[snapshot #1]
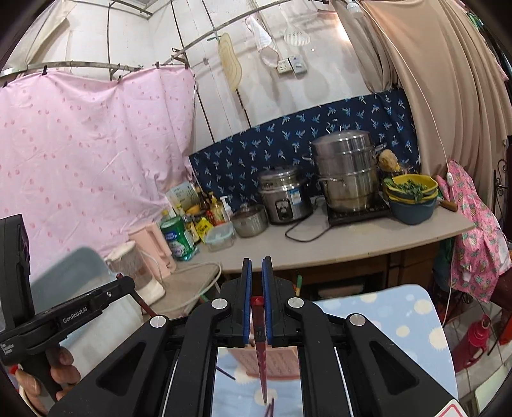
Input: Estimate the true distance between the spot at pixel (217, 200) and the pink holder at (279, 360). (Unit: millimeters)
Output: 1024 millimeters
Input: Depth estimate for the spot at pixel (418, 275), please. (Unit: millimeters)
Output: 679 millimeters
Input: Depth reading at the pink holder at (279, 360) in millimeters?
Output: 288 millimeters
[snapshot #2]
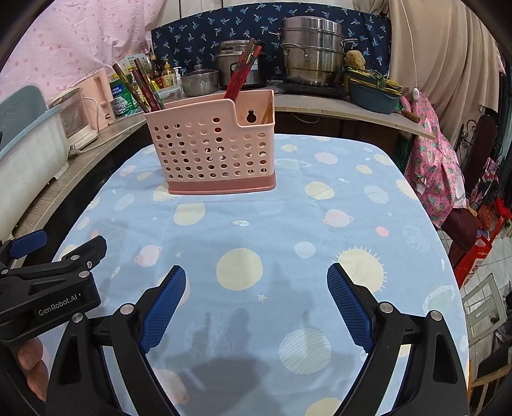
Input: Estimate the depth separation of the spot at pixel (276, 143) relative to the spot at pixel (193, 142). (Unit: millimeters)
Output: 178 millimeters
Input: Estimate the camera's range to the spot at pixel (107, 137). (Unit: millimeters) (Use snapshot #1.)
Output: 710 millimeters
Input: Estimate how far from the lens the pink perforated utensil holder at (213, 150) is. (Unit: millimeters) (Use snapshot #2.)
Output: 264 millimeters
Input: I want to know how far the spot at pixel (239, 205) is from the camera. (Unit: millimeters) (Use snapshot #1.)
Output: 1384 millimeters
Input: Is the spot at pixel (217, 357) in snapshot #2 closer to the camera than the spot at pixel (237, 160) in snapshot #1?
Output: yes
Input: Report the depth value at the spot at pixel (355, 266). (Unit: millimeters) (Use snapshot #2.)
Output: 207 millimeters
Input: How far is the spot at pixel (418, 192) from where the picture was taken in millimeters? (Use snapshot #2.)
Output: 680 millimeters
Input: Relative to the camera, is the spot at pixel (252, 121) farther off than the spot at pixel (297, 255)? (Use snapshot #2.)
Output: yes
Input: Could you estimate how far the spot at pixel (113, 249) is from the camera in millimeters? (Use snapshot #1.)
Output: 624 millimeters
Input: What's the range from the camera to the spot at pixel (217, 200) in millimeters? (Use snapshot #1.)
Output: 1204 millimeters
